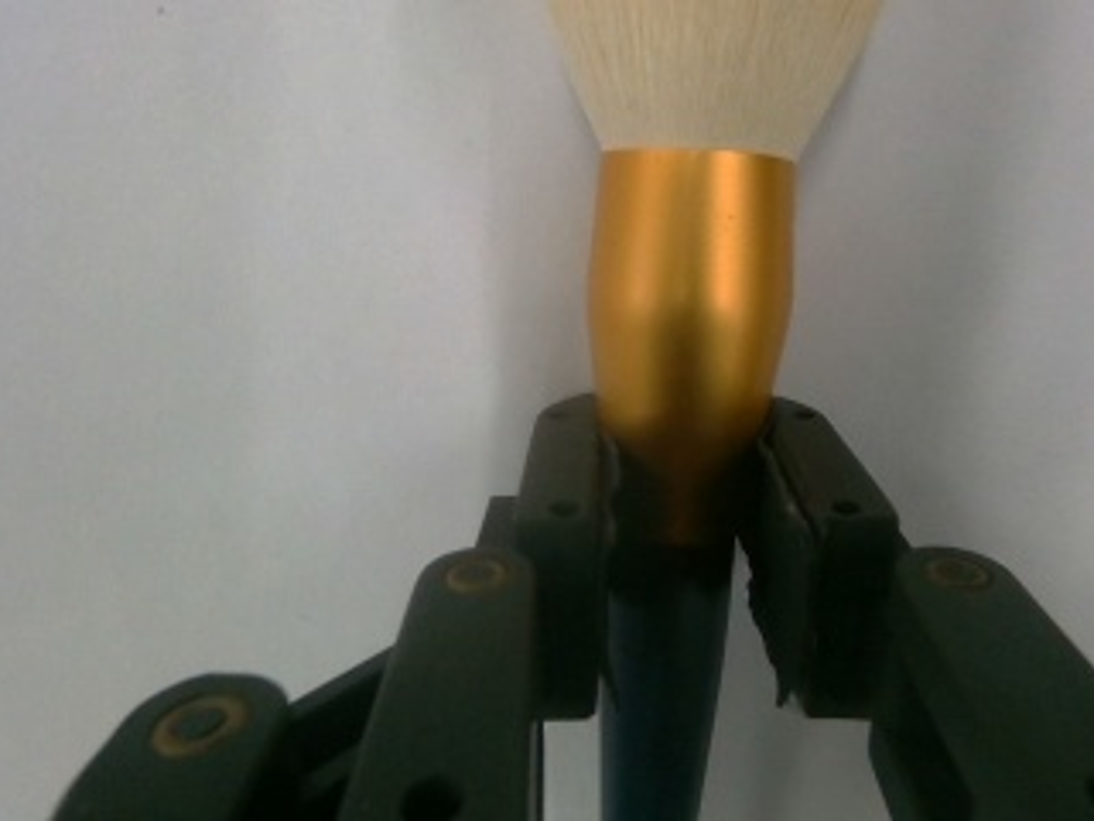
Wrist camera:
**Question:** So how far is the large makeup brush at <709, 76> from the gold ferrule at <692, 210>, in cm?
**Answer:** 1.3 centimetres.

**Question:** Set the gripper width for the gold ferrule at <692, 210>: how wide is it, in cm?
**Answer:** 2.0 centimetres.

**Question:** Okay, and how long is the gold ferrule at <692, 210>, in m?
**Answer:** 0.042 metres.

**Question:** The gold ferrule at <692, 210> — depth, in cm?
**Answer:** 7.4 centimetres.

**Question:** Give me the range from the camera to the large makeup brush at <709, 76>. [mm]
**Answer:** 74 millimetres.

